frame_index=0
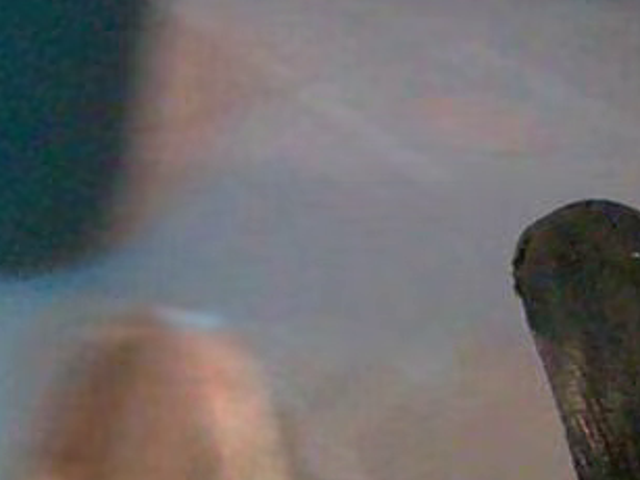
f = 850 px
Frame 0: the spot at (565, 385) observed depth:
0.096 metres
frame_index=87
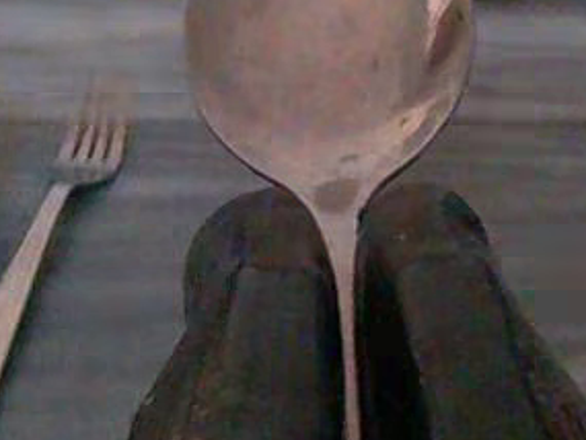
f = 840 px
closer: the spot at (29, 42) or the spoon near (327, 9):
The spoon near (327, 9)
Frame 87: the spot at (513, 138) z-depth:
0.343 metres
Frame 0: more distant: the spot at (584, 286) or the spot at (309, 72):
The spot at (309, 72)
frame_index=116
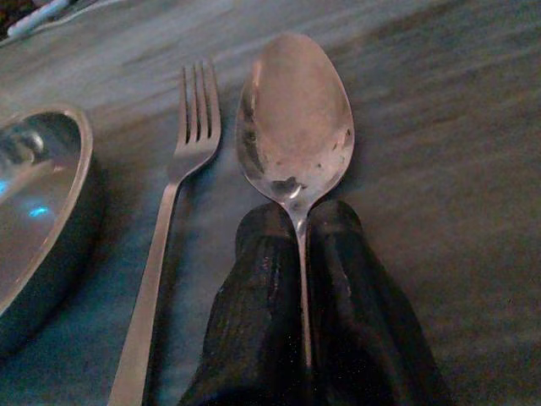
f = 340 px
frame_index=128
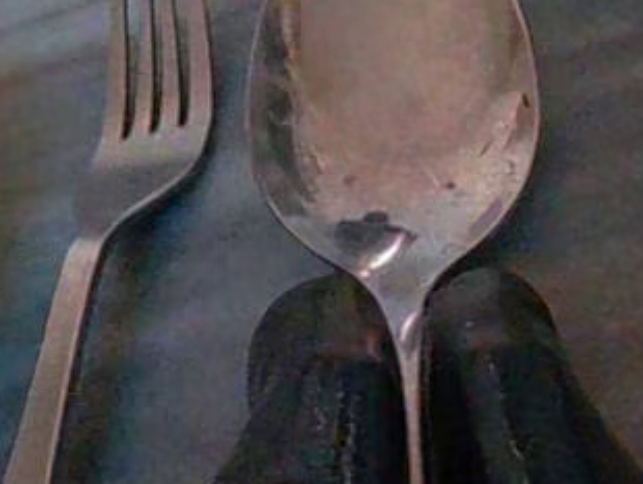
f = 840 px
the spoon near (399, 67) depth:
0.127 metres
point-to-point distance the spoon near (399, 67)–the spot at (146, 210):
0.046 metres
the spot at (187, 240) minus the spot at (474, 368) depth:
0.050 metres
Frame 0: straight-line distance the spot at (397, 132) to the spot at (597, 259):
0.235 metres
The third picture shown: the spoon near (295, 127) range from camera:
0.125 metres
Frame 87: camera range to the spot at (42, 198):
0.290 metres
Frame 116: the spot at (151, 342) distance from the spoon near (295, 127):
0.086 metres
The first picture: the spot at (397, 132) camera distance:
0.322 metres
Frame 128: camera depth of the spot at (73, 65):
0.172 metres
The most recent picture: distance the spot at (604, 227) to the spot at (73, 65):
0.114 metres
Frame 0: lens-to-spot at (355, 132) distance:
0.315 metres
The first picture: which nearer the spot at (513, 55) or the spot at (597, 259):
The spot at (597, 259)
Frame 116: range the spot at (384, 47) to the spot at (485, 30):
0.035 metres
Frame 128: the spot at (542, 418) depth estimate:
0.072 metres
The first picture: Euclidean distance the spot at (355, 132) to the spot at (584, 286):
0.228 metres
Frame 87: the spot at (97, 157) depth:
0.311 metres
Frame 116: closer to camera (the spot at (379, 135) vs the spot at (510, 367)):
The spot at (510, 367)
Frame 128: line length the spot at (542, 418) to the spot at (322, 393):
0.019 metres
